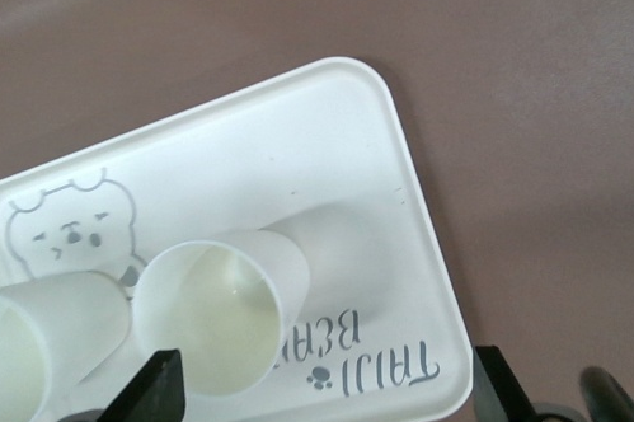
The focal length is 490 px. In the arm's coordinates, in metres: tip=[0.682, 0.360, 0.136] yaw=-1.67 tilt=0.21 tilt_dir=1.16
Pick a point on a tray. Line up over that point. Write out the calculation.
Tray: at (299, 155)
Spot straight below the gripper: (384, 263)
Gap right in the image: about -0.052 m
Gap up in the image: about 0.065 m
Image right, in the arm's axes = (cos(yaw), sin(yaw)) = (cos(-1.67), sin(-1.67)) = (-0.099, -0.995)
Image up, in the arm's axes = (-sin(yaw), cos(yaw)) = (0.995, -0.099)
Move = gap right * image right + gap up * image up = -0.052 * (-0.099, -0.995) + 0.065 * (0.995, -0.099) = (0.070, 0.045) m
Target = tip + move = (0.682, 0.360) + (0.070, 0.045) = (0.752, 0.405) m
Distance to move = sqrt(0.070^2 + 0.045^2) = 0.083 m
Lined up before the move (within 0.02 m)? 0.083 >= 0.02, so no
